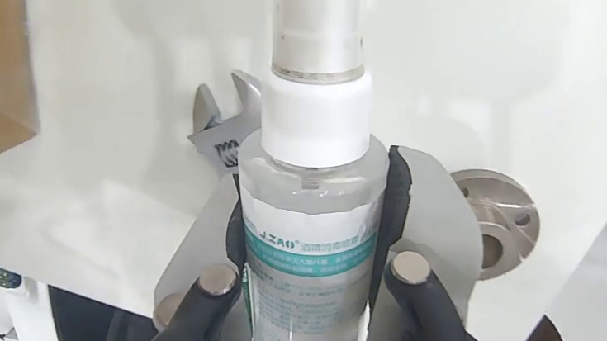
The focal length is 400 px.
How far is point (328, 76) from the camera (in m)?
0.082
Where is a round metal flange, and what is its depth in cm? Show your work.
Pixel: (501, 229)
Edges: (487, 170), (515, 267)
Size in pixels = √((515 − 487)² + (267 − 170)²) = 101 px
Actual size ≈ 4.5 cm
Depth = focal length × actual size / size in pixels = 400 × 4.5 / 101 = 17.8 cm
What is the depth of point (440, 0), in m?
0.144
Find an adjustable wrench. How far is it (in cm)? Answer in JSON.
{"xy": [225, 118], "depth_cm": 18.3}
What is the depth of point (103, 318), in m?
0.755
